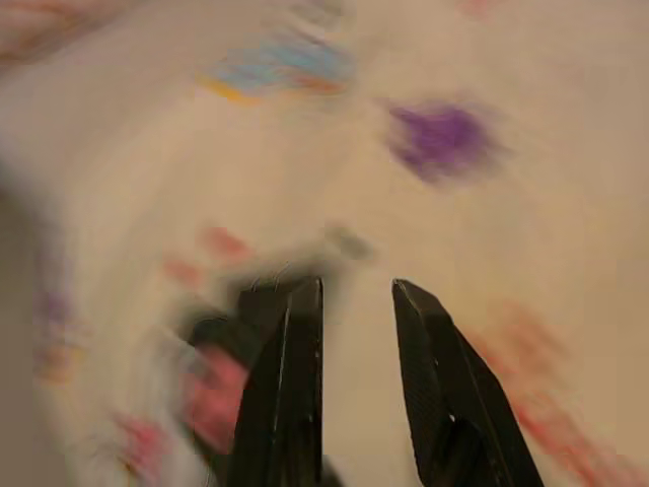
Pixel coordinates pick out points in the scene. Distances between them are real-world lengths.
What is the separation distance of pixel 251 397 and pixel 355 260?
0.18 metres

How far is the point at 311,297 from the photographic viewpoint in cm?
9.6

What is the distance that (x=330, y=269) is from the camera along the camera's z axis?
0.25m

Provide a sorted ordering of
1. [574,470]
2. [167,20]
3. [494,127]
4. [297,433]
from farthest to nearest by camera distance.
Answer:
[167,20], [494,127], [574,470], [297,433]

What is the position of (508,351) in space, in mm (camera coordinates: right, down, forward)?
(90, 55, 203)

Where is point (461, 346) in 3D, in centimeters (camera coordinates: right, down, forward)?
(2.7, 2.1, 8.2)

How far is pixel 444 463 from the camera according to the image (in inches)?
2.89

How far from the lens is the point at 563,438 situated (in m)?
0.17

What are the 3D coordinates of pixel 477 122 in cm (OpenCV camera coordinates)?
(11.7, -9.0, 31.9)

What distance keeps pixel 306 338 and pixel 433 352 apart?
25 millimetres

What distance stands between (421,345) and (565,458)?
0.14m

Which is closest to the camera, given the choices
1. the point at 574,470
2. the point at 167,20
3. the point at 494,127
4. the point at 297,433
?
the point at 297,433

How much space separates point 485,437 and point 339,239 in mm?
207

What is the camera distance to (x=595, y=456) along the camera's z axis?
0.17 m

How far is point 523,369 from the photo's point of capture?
196 mm

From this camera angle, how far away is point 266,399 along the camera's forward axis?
0.07 m

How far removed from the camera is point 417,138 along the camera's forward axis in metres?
0.32

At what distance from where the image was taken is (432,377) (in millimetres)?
77

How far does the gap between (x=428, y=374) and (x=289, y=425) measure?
0.03 metres

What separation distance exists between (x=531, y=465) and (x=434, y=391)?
0.72 inches

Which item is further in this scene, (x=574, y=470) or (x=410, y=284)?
(x=574, y=470)

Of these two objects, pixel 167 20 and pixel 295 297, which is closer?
pixel 295 297

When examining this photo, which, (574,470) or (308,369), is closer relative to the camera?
(308,369)
